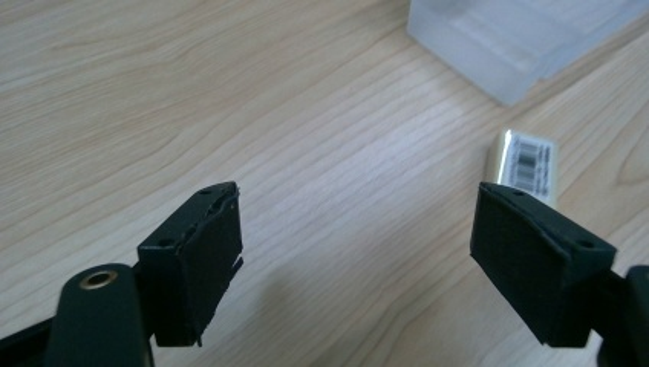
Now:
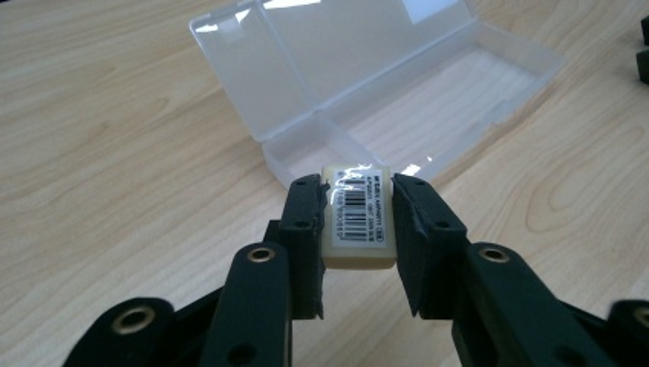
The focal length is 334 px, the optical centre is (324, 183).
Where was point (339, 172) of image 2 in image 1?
moved
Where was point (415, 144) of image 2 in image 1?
[566, 15]
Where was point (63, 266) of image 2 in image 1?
[207, 114]
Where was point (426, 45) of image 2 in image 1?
out of view
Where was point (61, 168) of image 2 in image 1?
[182, 27]
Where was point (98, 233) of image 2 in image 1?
[235, 85]
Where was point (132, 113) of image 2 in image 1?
out of view
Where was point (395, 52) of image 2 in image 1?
out of view
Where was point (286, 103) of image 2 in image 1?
out of view
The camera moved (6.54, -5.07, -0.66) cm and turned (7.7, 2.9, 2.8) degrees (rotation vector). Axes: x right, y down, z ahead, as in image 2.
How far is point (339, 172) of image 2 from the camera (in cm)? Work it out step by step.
In image 1: it moved, so can't triangulate
Depth by eye ≈ 9.6 cm
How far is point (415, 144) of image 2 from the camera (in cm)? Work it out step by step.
In image 1: (566, 15)
Lens distortion: small
Corrected for the turn = (566, 15) rotated by (-7.7, -2.9, -2.8) degrees = (522, 62)
Disparity in x = 522 - 415 = 107 px
Pixels from centre = 522 - 324 = 198 px
Depth = (focal length * move right - pixels from centre * move ahead) / disparity = (334 * 6.54 - 198 * (-0.66)) / 107 = (2184.36 - (-130.68)) / 107 = 2315.04 / 107 = 21.6 cm
